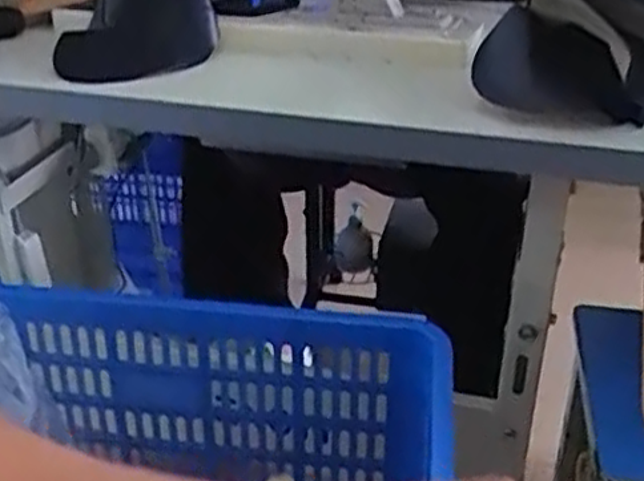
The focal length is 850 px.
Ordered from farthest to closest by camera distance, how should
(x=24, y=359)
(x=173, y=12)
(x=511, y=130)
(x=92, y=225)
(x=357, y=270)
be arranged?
(x=357, y=270) → (x=92, y=225) → (x=173, y=12) → (x=24, y=359) → (x=511, y=130)

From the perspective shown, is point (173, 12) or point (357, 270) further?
point (357, 270)

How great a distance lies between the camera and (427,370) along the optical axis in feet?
2.71

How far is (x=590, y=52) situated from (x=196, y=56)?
1.521 ft

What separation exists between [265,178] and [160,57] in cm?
46.5

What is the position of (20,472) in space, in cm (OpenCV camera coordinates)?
(-13.3, 10.2, 37.5)

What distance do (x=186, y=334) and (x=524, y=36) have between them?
0.49 m

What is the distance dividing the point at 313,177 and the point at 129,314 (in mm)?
711

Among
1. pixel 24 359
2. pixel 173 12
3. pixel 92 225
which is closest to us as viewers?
pixel 24 359

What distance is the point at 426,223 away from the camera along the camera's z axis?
1.51 meters

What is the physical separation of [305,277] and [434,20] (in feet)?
2.38

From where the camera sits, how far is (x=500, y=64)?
105.0cm

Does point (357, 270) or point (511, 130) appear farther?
point (357, 270)

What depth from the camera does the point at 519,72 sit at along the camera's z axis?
0.98m

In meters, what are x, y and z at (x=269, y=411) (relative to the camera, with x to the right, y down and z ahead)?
(-0.055, 0.180, 0.895)

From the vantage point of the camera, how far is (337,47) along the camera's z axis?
1.12m

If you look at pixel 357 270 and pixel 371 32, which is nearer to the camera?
pixel 371 32

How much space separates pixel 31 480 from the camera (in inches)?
14.62

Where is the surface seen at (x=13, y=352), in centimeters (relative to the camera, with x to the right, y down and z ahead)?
(-32.1, 11.7, 88.8)

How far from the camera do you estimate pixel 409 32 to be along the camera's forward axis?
1.08 meters

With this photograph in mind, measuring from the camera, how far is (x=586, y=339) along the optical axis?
3.451ft

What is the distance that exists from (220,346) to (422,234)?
70.5cm

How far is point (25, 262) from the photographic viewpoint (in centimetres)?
125.9
